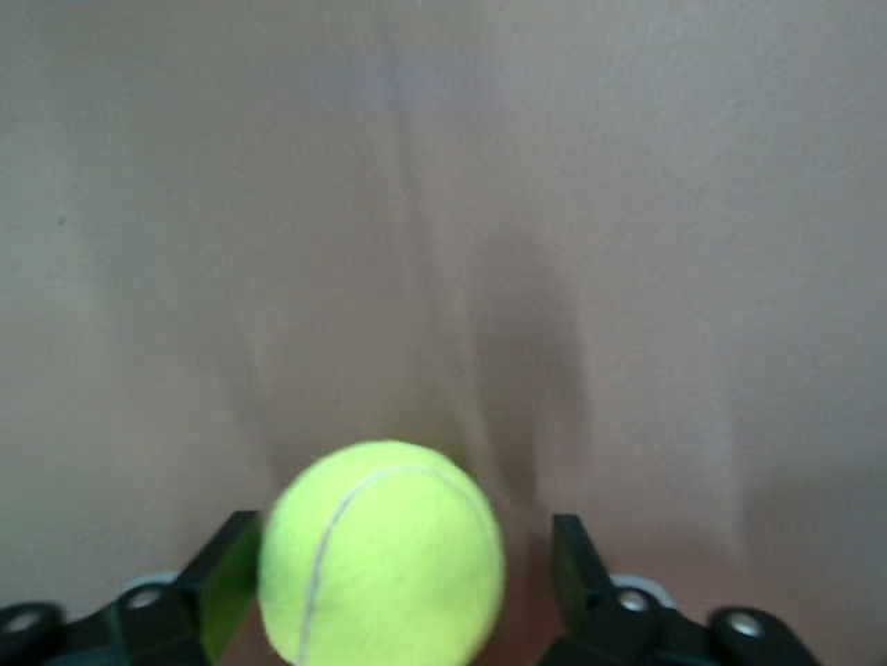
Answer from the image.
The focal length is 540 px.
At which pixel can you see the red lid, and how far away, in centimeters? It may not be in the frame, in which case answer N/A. N/A
Locate the ball and estimate the distance from the camera (centimeters). It may not be in the frame, in which case answer N/A. column 380, row 551, 13 centimeters
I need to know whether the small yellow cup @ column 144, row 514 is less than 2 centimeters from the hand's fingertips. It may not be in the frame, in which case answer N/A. N/A
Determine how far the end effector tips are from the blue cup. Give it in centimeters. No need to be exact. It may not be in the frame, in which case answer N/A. N/A
